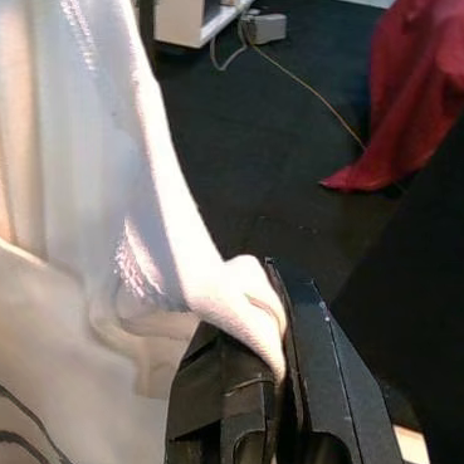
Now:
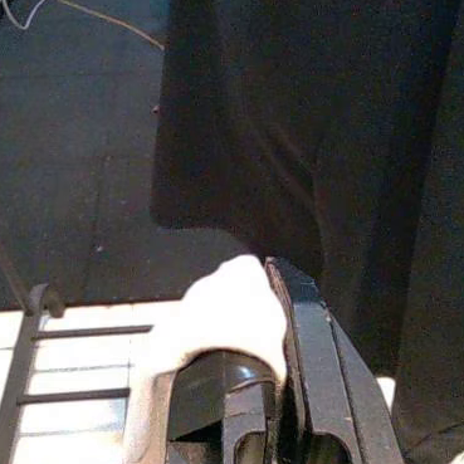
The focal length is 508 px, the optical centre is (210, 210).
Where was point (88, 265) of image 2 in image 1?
hidden
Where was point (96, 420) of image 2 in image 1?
out of view
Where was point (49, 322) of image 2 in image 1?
hidden
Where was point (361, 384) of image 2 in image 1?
on the gripper
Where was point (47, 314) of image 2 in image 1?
hidden
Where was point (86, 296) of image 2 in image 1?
hidden
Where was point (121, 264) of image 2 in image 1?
hidden
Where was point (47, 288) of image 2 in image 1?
hidden
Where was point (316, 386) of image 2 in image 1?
on the gripper
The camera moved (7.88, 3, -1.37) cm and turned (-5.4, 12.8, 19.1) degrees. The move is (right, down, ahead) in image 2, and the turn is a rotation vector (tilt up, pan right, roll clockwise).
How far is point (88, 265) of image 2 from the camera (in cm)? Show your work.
In image 1: hidden, so can't triangulate
Depth by eye ≈ 95.1 cm
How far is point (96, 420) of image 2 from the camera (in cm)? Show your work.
In image 1: out of view, so can't triangulate
Depth by eye ≈ 78.4 cm
